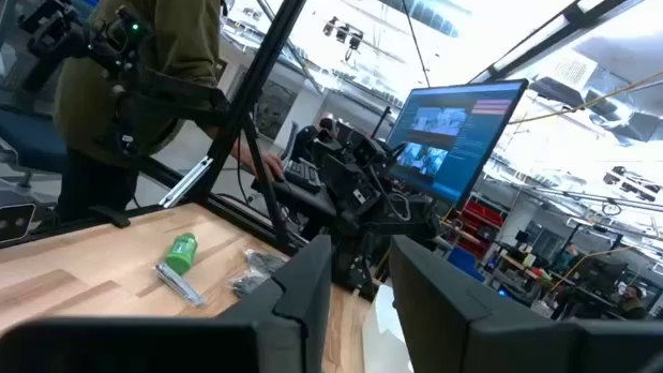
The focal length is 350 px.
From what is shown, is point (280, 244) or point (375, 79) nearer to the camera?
point (280, 244)

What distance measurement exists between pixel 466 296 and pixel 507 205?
219.69 inches

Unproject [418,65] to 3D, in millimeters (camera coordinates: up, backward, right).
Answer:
(1662, -4792, 1196)

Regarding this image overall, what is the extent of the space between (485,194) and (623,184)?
65.63 inches

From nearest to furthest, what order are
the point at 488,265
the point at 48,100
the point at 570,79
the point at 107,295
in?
the point at 107,295 → the point at 48,100 → the point at 570,79 → the point at 488,265

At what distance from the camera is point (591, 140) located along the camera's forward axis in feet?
14.801

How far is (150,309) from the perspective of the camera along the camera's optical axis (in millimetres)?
394

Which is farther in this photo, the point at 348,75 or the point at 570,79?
the point at 348,75

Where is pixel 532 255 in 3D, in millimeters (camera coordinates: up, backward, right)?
(-979, -4891, 2850)

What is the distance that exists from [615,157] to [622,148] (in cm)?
13.8

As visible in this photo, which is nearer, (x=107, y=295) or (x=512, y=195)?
(x=107, y=295)

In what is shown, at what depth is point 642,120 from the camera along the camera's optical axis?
3811 millimetres

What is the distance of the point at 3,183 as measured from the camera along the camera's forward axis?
172.7 cm

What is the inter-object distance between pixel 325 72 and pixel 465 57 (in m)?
1.854

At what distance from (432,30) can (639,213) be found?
11.867 feet

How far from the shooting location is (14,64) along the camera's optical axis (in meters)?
1.565

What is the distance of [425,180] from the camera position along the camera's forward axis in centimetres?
124.8

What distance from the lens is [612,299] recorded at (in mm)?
3805

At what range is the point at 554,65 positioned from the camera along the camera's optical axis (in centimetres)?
374.0

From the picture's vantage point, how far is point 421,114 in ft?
4.845

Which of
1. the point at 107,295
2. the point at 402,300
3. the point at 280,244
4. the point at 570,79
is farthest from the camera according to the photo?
the point at 570,79

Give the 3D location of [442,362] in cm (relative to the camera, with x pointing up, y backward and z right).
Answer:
(-3.5, -6.8, 2.2)

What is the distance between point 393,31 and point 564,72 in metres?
2.138
